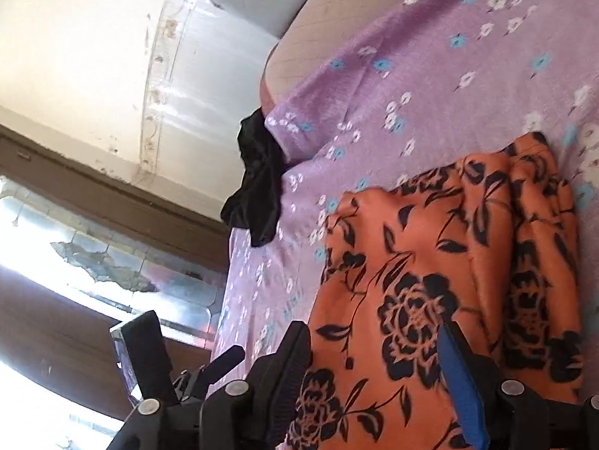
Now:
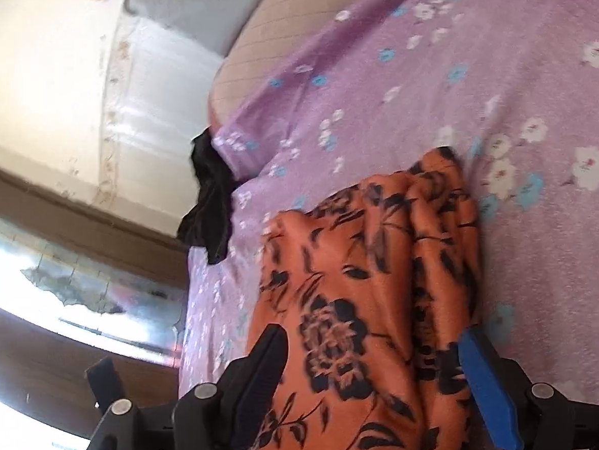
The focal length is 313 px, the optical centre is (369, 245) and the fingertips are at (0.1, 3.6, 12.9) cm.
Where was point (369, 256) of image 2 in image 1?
[469, 232]
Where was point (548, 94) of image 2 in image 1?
out of view
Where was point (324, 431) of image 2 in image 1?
[406, 424]
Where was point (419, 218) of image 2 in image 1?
[528, 199]
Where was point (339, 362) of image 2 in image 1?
[425, 345]
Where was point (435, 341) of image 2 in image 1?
[544, 330]
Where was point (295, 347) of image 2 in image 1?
[374, 331]
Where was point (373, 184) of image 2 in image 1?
[473, 162]
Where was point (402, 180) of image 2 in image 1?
[504, 159]
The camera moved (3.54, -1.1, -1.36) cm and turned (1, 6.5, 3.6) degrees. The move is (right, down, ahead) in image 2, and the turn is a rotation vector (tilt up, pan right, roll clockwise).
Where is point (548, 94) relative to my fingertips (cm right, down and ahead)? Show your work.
Same point in image 1: out of view, so can't triangulate
Depth by eye ≈ 15.9 cm
Right of the camera ≈ 11.4 cm
Down from the camera ≈ -9.6 cm
From the fingertips = (right, down, depth) − fingertips = (11.4, -9.6, 15.9) − (0.1, 3.6, 12.9) = (11.3, -13.2, 3.0) cm
Would the fingertips close on that exact spot? no
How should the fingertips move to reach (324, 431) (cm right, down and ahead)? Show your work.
Same point in image 1: (406, 424)
Lens distortion: too large to triangulate
Depth by eye ≈ 15.7 cm
Right of the camera ≈ -2.6 cm
Down from the camera ≈ 10.8 cm
From the fingertips = (right, down, depth) − fingertips = (-2.6, 10.8, 15.7) − (0.1, 3.6, 12.9) = (-2.7, 7.2, 2.8) cm
Would the fingertips close on that exact spot? no
